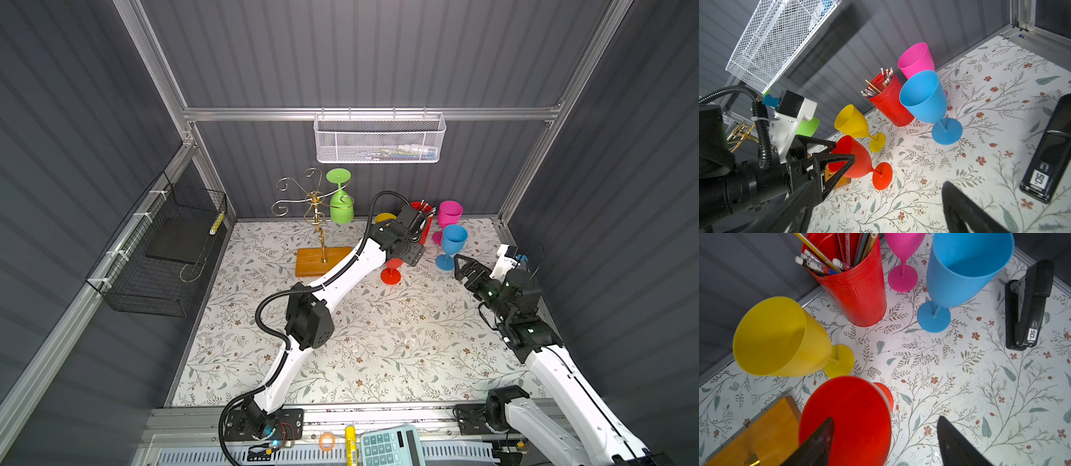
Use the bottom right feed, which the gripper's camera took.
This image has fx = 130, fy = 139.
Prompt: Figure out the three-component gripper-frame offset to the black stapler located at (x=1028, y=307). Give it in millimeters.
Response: 269 to the right, 45 up, 183 forward

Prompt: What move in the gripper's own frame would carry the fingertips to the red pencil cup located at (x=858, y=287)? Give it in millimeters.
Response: 37 to the left, 78 up, 146 forward

